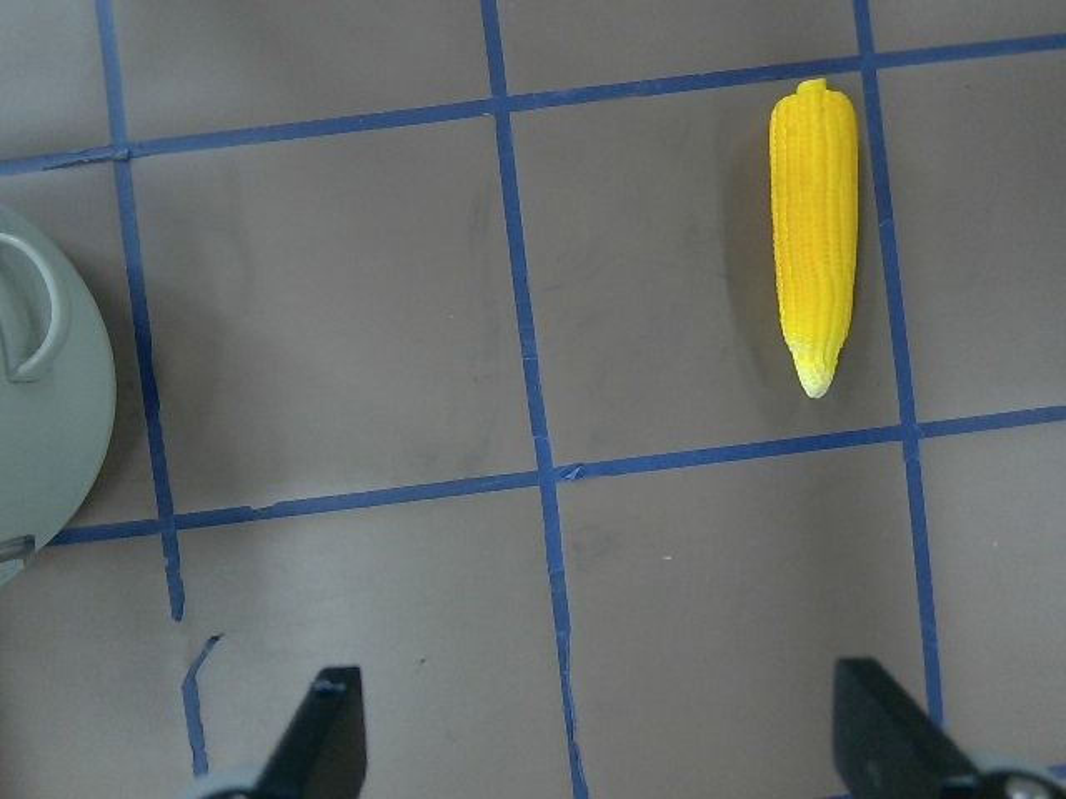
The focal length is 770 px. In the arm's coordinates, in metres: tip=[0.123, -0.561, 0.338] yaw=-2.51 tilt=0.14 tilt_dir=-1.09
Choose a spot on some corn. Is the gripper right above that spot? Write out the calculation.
Corn: at (811, 124)
Going straight down, the gripper lands at: (550, 509)
Offset right in the picture ~ 0.155 m
Offset up in the picture ~ 0.225 m
Picture right, in the arm's axes = (cos(yaw), sin(yaw)) = (cos(-2.51), sin(-2.51)) = (-0.807, -0.590)
Picture up, in the arm's axes = (-sin(yaw), cos(yaw)) = (0.590, -0.807)
Move = offset right * picture right + offset up * picture up = 0.155 * (-0.807, -0.590) + 0.225 * (0.590, -0.807) = (0.008, -0.273) m
Target = tip + move = (0.123, -0.561) + (0.008, -0.273) = (0.131, -0.834) m
Length of the move = sqrt(0.008**2 + (-0.273)**2) = 0.273 m
Lined up (within 0.02 m)? 0.273 >= 0.02, so no
